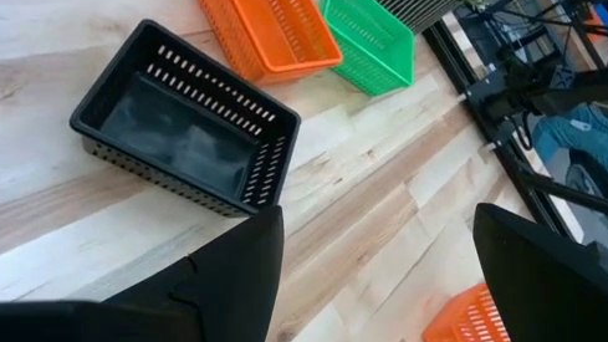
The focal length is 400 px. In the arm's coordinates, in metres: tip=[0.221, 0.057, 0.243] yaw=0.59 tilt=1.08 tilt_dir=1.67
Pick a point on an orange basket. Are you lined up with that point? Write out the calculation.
Orange basket: at (256, 1)
Spot straight below the gripper: (111, 326)
Offset right in the image ≈ 0.057 m
Offset up in the image ≈ 0.370 m
Image right, in the arm's axes = (cos(yaw), sin(yaw)) = (cos(0.59), sin(0.59)) = (0.831, 0.556)
Image up, in the arm's axes = (-sin(yaw), cos(yaw)) = (-0.556, 0.831)
Move = offset right × image right + offset up × image up = 0.057 × (0.831, 0.556) + 0.370 × (-0.556, 0.831) = (-0.158, 0.339) m
Target = tip + move = (0.221, 0.057) + (-0.158, 0.339) = (0.063, 0.396) m
Length of the move = √((-0.158)² + 0.339²) = 0.374 m
Lined up (within 0.02 m)? 0.374 ≥ 0.02, so no
